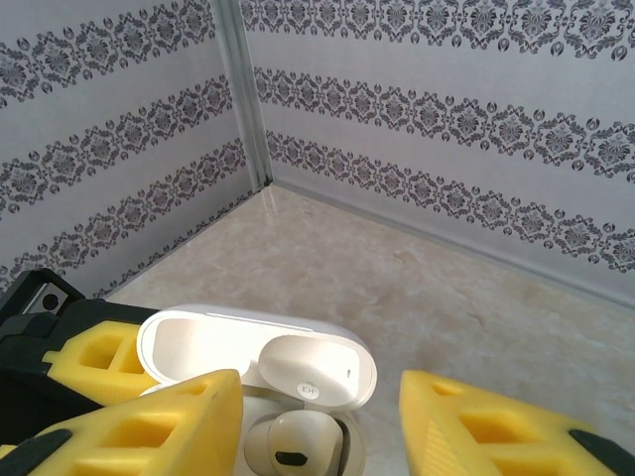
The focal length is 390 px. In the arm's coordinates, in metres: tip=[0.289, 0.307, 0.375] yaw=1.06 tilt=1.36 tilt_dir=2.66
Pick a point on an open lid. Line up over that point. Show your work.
Open lid: pixel (258, 357)
Spot straight below the gripper: (321, 394)
Offset right in the picture ≈ -0.015 m
Offset up in the picture ≈ 0.008 m
Picture right, in the arm's axes = (cos(yaw), sin(yaw)) = (cos(1.06), sin(1.06)) = (0.489, 0.872)
Picture up, in the arm's axes = (-sin(yaw), cos(yaw)) = (-0.872, 0.489)
Move = offset right · picture right + offset up · picture up = -0.015 · (0.489, 0.872) + 0.008 · (-0.872, 0.489) = (-0.014, -0.009) m
Target = tip + move = (0.289, 0.307) + (-0.014, -0.009) = (0.275, 0.298) m
Length of the move = √((-0.014)² + (-0.009)²) = 0.017 m
Lined up before the move (within 0.02 m)? 0.017 < 0.02, so yes
